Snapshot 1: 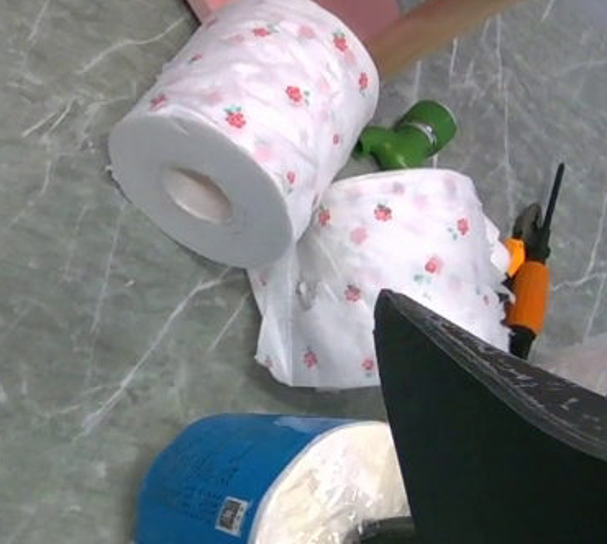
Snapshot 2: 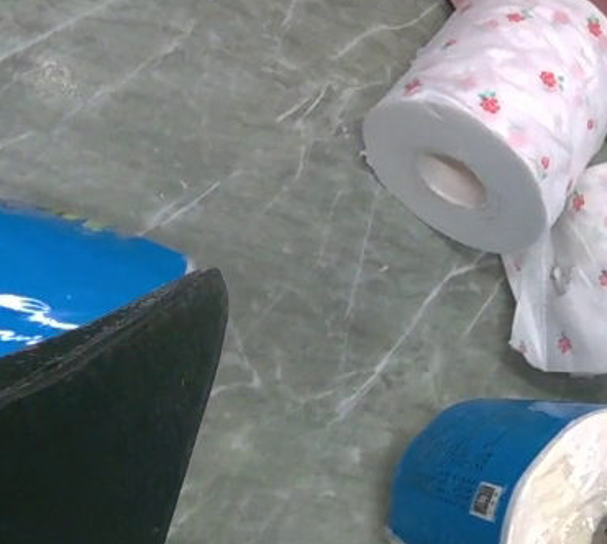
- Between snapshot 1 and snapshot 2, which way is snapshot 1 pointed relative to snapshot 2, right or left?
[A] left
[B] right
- B
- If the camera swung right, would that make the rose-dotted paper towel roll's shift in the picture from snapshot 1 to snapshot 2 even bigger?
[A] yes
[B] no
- B
